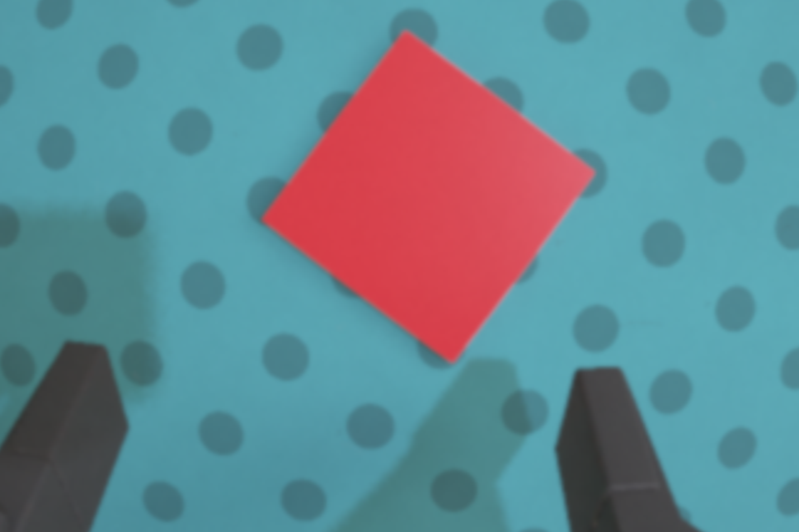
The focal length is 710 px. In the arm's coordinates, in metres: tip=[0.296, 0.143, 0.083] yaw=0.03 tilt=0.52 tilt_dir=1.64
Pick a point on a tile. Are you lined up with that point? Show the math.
Tile: pixel (429, 196)
Going straight down, the gripper lands at: (349, 373)
Error right in the picture: about 0.016 m
Error up in the picture: about 0.040 m
Picture right, in the arm's axes = (cos(yaw), sin(yaw)) = (cos(0.03), sin(0.03)) = (1.000, 0.030)
Picture up, in the arm's axes = (-sin(yaw), cos(yaw)) = (-0.030, 1.000)
Move = error right * picture right + error up * picture up = 0.016 * (1.000, 0.030) + 0.040 * (-0.030, 1.000) = (0.015, 0.040) m
Target = tip + move = (0.296, 0.143) + (0.015, 0.040) = (0.311, 0.183) m
Length of the move = sqrt(0.015^2 + 0.040^2) = 0.043 m
Lined up (within 0.02 m)? 0.043 >= 0.02, so no
